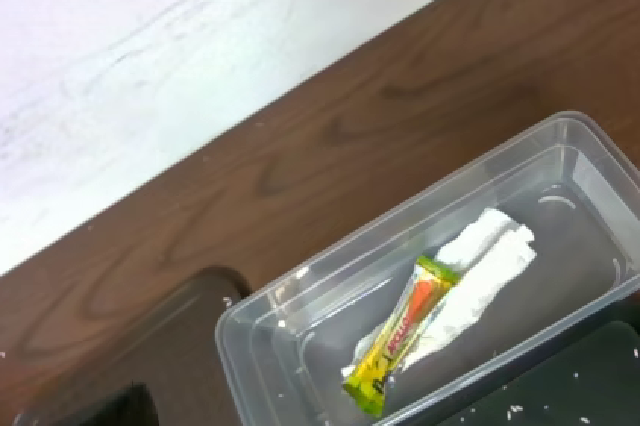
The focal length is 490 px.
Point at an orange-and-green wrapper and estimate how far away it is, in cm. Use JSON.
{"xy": [432, 281], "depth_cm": 42.3}
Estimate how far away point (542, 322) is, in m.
0.407
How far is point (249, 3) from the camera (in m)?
0.447
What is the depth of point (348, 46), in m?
0.543
